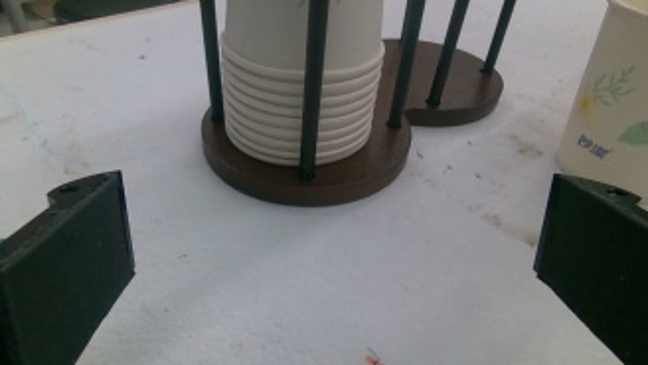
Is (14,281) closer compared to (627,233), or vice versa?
(14,281)

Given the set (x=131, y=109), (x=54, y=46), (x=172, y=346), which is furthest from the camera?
(x=54, y=46)

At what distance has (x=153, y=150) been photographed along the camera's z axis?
21.5 cm

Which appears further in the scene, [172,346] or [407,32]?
[407,32]

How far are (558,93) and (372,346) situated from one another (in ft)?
0.79

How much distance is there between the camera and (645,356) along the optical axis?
7.5cm

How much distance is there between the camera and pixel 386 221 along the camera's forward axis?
0.610 feet

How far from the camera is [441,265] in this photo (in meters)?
0.17

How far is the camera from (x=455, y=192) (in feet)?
0.68

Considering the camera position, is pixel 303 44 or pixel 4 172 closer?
pixel 303 44

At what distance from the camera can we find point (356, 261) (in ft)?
0.55

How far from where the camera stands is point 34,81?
265mm

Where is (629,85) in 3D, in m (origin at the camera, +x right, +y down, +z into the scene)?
(0.123, -0.039, 0.182)

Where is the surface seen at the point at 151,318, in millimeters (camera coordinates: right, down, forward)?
(-58, 46, 139)

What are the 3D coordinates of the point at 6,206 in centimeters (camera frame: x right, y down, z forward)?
(-13.7, 1.0, 17.5)

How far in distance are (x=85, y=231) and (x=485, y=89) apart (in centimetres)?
25.1

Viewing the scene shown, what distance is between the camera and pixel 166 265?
157mm

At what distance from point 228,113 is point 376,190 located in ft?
0.25

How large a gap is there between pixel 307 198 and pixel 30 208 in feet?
0.39

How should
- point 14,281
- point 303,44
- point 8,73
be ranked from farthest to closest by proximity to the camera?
point 8,73
point 303,44
point 14,281

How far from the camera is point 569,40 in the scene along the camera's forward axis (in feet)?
1.27

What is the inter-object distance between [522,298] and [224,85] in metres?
0.15

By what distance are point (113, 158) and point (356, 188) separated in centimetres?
12.1
